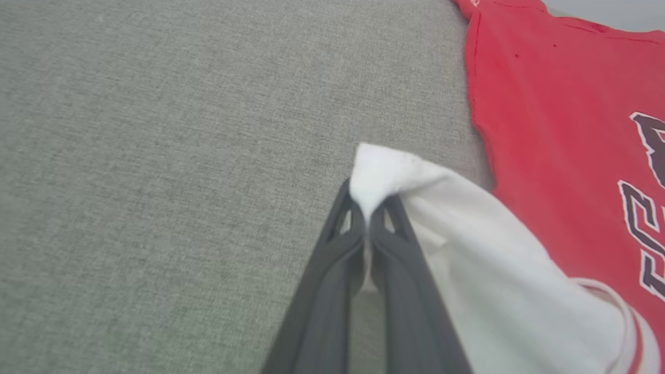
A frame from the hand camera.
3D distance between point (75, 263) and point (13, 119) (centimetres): 8.5
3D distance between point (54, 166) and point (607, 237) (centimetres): 27.4
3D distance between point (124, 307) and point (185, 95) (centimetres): 10.7
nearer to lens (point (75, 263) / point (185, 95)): point (75, 263)
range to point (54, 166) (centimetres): 16.9
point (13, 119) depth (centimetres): 17.9
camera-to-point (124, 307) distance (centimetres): 14.5
